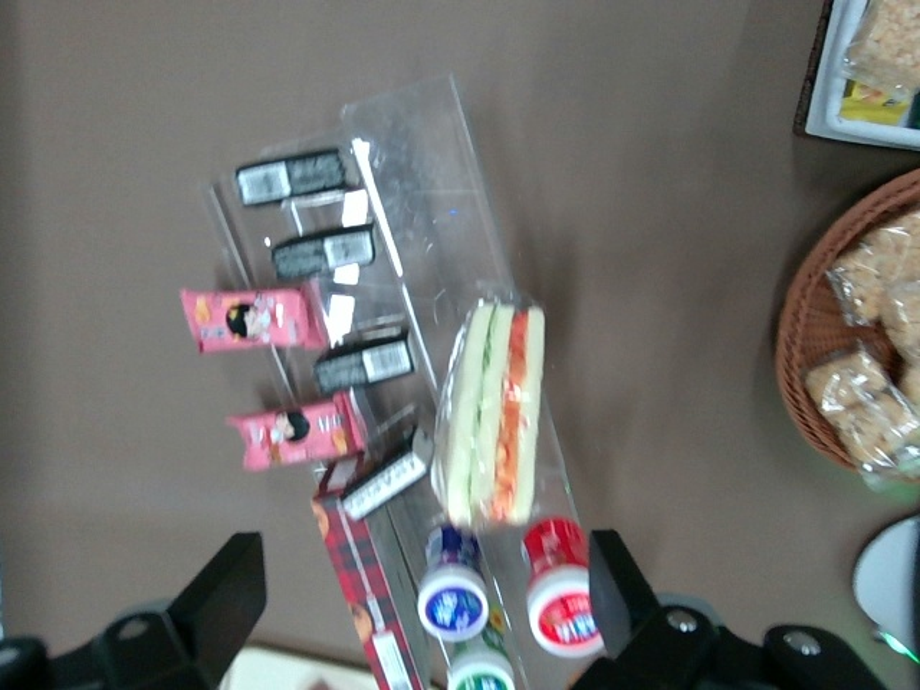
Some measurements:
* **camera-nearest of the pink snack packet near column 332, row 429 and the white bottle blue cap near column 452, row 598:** The white bottle blue cap
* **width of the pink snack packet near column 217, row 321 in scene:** 4.8 centimeters
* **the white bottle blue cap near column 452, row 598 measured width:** 5.2 centimeters
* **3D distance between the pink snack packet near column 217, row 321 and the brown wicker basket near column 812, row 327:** 53.2 centimeters
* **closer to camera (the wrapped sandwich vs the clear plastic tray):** The wrapped sandwich
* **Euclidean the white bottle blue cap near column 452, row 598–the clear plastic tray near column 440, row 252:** 30.0 centimeters
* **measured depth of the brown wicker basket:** 50.3 centimeters
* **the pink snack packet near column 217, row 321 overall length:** 11.4 centimeters
